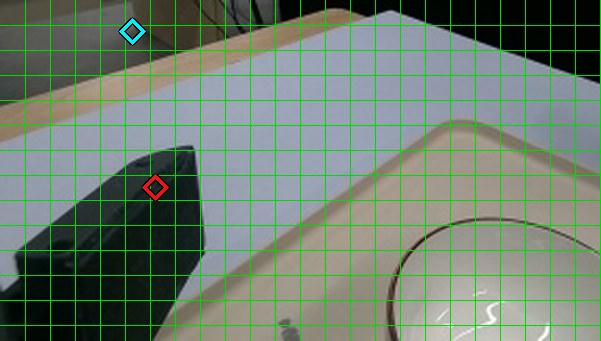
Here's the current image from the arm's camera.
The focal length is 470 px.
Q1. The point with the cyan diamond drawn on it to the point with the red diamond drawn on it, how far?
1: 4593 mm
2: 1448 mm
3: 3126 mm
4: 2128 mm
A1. 4: 2128 mm

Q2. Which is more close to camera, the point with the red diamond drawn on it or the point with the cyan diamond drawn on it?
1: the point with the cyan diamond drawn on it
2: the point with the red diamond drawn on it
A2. 2: the point with the red diamond drawn on it

